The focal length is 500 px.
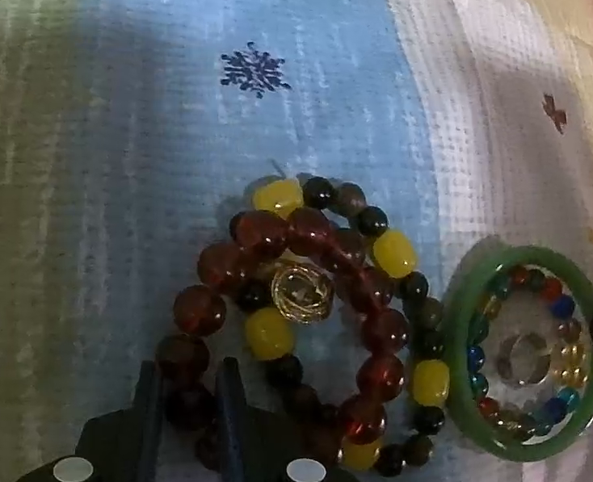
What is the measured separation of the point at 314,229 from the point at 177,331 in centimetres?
4.5

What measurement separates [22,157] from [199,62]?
62mm

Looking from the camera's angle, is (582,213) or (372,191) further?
(582,213)

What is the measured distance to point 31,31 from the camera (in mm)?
128

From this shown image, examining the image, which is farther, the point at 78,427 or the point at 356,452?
the point at 356,452

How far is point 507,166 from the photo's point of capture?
0.178 m

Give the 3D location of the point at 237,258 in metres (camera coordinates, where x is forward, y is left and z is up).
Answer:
(0.124, 0.015, -0.004)

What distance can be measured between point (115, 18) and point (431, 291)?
13.1cm

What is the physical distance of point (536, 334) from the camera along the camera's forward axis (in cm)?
16.4

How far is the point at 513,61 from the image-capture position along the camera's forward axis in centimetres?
19.9

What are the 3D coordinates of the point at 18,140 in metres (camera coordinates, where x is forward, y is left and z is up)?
(0.119, 0.075, 0.029)

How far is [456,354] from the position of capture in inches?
5.77

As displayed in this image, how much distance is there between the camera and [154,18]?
14.5 cm

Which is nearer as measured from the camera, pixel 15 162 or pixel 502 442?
pixel 15 162

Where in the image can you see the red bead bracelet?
[220,307]

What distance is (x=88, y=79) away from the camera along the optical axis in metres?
0.131

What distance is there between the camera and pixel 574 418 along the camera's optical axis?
0.150 metres

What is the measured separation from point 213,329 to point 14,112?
3.24 inches
